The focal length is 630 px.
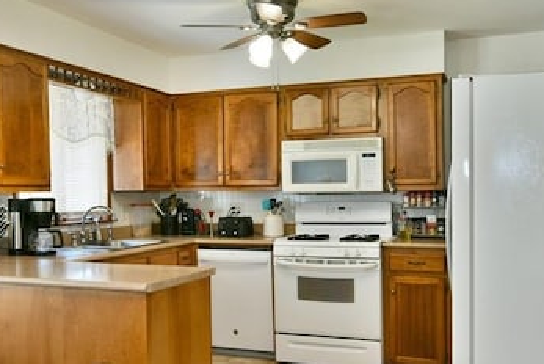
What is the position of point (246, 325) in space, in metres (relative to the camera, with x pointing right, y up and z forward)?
(-0.19, -1.08, 4.64)

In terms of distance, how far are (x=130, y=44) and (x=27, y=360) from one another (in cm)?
276

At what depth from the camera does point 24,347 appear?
2.53 meters

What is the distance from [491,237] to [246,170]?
2.64 m

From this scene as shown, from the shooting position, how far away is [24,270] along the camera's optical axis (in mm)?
2747

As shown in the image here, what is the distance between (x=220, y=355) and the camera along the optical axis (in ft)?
15.7

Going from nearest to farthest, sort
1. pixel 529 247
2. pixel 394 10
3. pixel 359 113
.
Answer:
pixel 529 247, pixel 394 10, pixel 359 113

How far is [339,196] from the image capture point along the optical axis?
198 inches

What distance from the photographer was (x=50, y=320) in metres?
2.49

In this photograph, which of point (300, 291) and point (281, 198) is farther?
point (281, 198)

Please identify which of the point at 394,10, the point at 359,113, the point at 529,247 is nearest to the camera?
the point at 529,247

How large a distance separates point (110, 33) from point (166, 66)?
870mm

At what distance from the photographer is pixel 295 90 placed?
193 inches

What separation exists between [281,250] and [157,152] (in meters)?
1.31

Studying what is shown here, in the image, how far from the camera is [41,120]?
3.58 meters

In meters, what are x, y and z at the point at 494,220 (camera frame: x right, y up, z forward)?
(0.90, -0.16, 2.63)

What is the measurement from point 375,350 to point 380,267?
0.56 metres

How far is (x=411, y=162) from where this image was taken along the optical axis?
183 inches

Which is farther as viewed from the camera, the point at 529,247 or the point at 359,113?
the point at 359,113

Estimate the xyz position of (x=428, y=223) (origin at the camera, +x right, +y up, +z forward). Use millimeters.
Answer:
(1159, -315, 4773)

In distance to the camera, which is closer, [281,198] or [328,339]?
[328,339]

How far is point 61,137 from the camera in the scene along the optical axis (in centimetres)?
406

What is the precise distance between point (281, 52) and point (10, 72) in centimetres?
223
